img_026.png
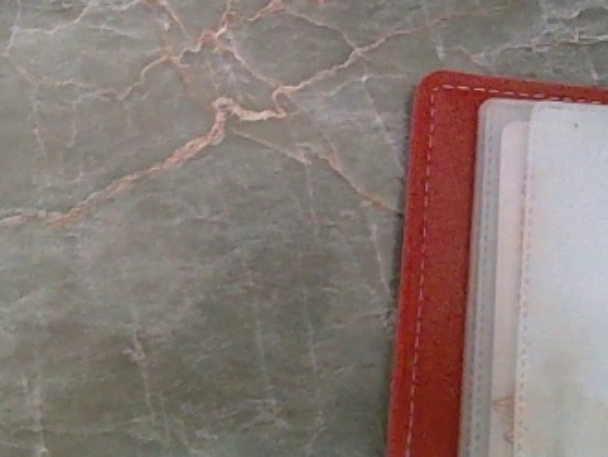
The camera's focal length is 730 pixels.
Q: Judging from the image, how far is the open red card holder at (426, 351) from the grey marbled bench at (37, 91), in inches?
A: 3.7 inches.
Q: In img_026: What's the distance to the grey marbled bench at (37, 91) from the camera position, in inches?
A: 5.6 inches.
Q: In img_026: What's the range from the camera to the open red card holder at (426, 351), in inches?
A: 5.7 inches.
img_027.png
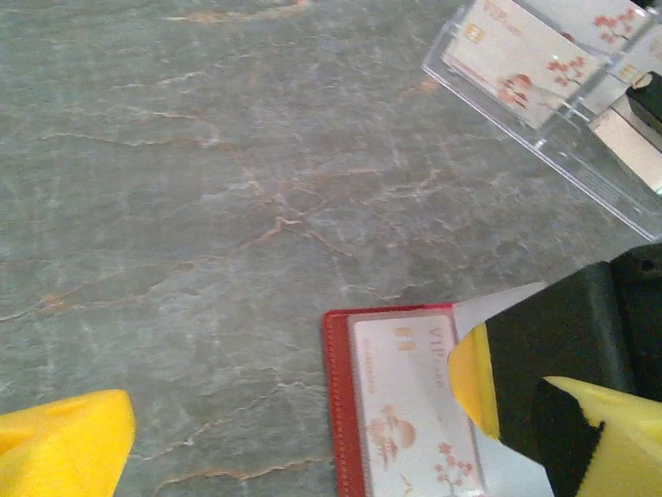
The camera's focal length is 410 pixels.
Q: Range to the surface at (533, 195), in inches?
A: 10.6 inches.
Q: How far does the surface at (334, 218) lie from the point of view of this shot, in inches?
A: 9.5 inches.
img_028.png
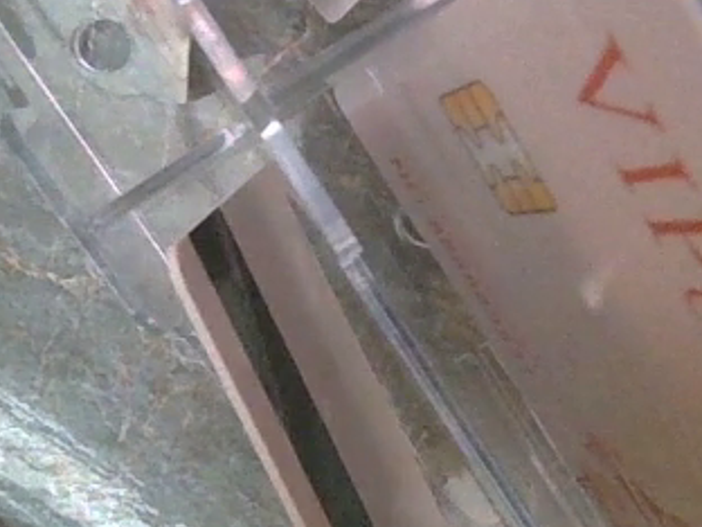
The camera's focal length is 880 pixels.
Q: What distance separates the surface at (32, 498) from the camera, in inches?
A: 5.1 inches.
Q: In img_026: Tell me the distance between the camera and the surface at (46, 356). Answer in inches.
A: 5.6 inches.
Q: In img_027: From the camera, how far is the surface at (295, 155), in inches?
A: 10.0 inches.
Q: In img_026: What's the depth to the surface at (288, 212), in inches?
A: 5.7 inches.
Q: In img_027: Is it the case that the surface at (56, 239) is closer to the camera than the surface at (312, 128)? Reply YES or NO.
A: YES.
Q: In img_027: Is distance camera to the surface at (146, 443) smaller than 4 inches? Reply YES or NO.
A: NO.
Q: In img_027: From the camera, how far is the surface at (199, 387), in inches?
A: 7.9 inches.
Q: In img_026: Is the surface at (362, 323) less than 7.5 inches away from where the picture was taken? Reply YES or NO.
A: YES.
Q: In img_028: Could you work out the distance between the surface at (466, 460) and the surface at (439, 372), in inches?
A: 0.6 inches.
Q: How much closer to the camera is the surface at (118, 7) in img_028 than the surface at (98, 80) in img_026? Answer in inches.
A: 1.1 inches.
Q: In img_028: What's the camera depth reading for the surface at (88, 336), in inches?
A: 4.9 inches.
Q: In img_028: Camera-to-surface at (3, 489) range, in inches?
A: 5.1 inches.
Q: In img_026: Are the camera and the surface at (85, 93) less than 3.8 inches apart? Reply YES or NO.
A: NO.
